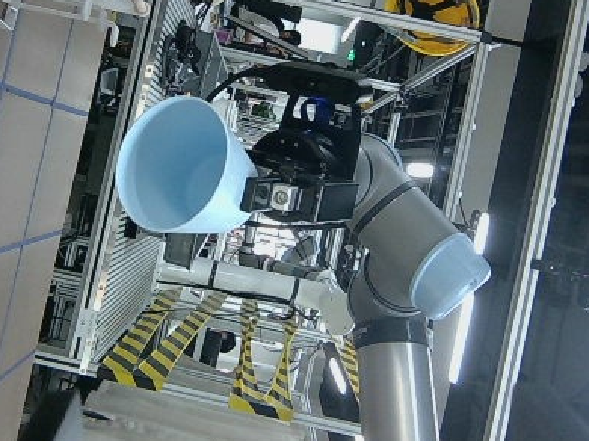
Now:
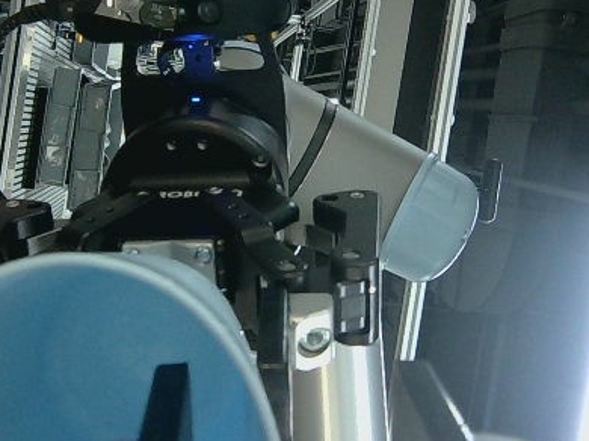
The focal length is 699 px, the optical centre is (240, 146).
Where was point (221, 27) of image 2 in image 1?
moved
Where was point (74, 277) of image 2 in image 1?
moved
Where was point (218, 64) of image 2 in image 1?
moved
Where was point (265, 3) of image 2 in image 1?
moved
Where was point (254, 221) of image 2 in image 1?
moved
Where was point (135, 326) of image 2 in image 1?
moved
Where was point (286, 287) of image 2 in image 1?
moved
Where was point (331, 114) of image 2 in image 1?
moved
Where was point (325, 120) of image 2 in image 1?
moved
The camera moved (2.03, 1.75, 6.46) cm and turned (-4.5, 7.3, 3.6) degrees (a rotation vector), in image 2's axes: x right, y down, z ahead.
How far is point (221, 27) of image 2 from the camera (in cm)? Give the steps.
Match in image 1: it moved, so can't triangulate
Depth by eye ~ 26.7 cm
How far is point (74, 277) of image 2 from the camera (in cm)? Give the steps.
Match in image 1: it moved, so can't triangulate
Depth by eye ~ 15.2 cm
